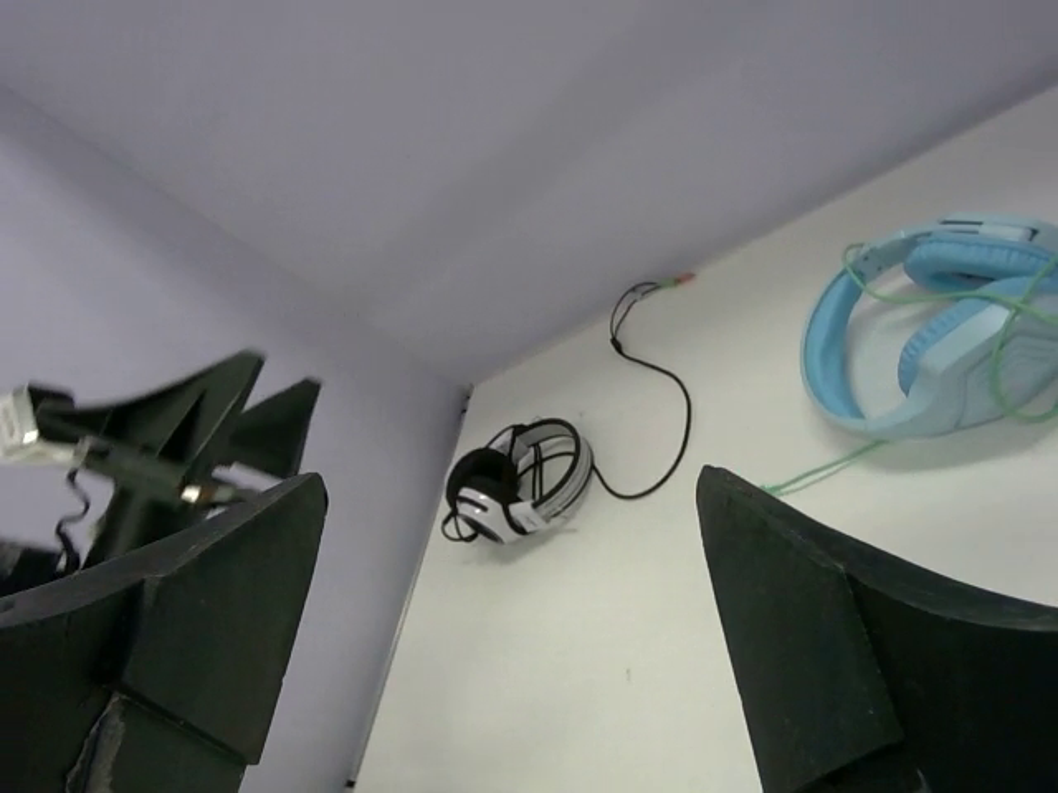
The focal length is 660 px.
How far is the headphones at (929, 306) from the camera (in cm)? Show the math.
Physical span ≈ 16.1 cm
Endpoints: (929, 225), (929, 435)
Apparent span = 435 − 225 = 210 px
Depth = focal length × physical span ÷ apparent span = 660 × 16.1 ÷ 210 = 50.6 cm
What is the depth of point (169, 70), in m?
0.797
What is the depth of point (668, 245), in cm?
85.4
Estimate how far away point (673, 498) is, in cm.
67.7
